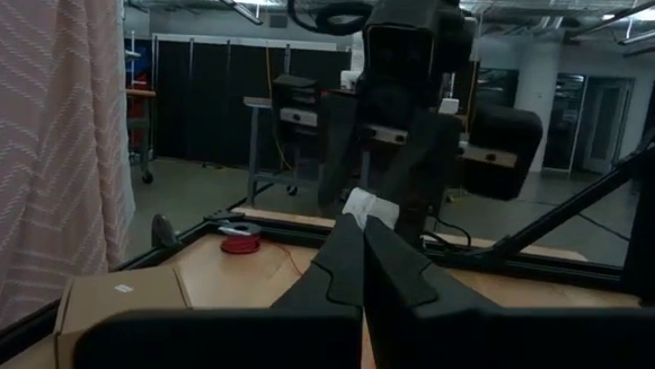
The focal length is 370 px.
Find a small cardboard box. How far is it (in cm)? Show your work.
Position in the image: (113, 293)
Endpoints: (56, 331), (173, 269)
Span in pixels = sqrt((173 - 56)^2 + (331 - 269)^2) = 132 px
Real span ≈ 12.5 cm
Depth = focal length * real span / span in pixels = 370 * 12.5 / 132 = 35.0 cm
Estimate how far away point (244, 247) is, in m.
0.598
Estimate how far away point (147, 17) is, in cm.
535.5
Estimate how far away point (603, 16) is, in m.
4.446
